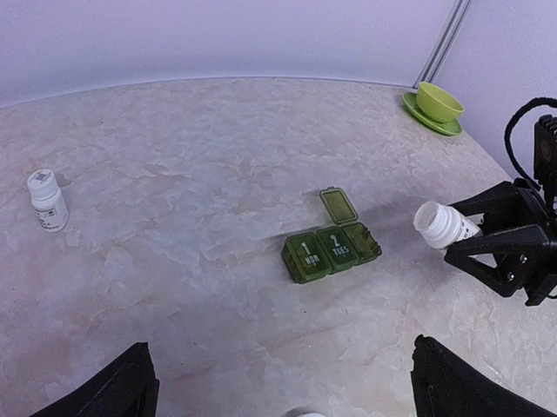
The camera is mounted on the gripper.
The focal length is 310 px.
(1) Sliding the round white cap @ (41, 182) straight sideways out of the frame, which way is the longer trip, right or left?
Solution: Right.
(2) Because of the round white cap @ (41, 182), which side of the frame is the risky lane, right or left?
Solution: Left.
